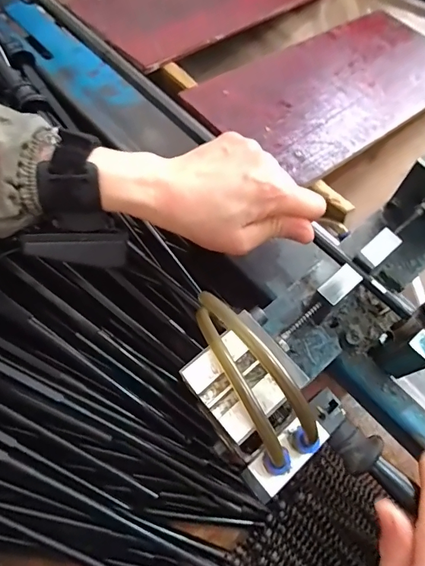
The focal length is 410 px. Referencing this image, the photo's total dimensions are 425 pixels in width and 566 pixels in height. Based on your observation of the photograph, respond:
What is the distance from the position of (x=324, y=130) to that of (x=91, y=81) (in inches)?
9.86

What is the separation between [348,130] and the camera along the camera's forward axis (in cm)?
41.4

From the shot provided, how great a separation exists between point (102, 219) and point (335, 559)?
29.8cm

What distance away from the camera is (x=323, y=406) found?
10.19 inches

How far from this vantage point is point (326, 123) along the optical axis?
16.53 inches

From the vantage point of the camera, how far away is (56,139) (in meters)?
0.24

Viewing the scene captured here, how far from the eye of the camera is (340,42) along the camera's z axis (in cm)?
49.7

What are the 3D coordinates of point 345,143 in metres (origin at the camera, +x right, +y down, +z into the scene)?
(0.136, -0.142, 0.405)

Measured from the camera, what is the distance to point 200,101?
41.8 cm

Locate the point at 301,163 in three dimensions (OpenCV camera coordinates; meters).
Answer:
(0.086, -0.116, 0.387)

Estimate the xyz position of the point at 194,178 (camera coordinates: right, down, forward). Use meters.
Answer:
(-0.012, -0.069, 0.265)

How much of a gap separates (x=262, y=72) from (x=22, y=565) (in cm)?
52.2

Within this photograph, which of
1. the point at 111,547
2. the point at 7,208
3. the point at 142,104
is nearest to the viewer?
the point at 7,208

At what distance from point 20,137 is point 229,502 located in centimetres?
29.5

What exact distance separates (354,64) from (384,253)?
12.85 inches

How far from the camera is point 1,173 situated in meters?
0.22

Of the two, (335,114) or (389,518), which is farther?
(335,114)

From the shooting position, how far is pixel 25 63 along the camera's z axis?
420 mm

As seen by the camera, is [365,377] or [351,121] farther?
[351,121]

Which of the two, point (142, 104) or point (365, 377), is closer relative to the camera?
point (365, 377)

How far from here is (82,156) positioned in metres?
0.24

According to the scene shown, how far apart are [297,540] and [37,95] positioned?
1.392ft

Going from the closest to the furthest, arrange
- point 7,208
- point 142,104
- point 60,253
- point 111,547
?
point 7,208, point 60,253, point 111,547, point 142,104
